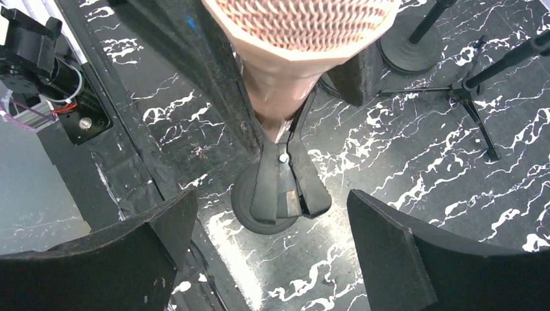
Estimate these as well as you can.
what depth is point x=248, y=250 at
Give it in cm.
~42.3cm.
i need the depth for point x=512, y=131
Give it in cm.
~45.5cm.
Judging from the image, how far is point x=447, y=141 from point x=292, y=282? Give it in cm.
~33.2cm.
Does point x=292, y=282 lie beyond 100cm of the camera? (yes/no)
No.
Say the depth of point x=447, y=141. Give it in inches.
~17.8in.
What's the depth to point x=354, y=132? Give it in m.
~0.455m.
